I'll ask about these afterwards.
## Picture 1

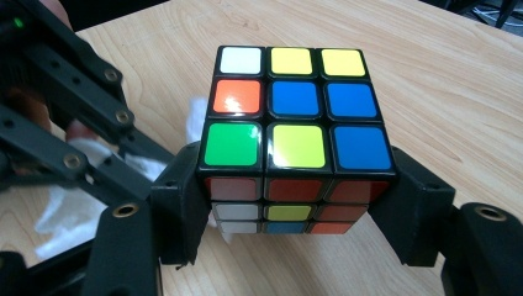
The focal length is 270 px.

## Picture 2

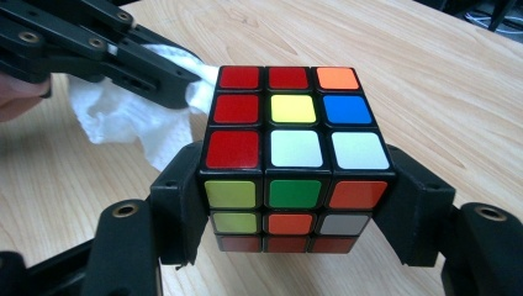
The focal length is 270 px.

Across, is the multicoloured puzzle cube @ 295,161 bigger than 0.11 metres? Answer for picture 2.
No.

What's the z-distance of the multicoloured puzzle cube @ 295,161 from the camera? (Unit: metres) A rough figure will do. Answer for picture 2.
Around 0.07 metres.

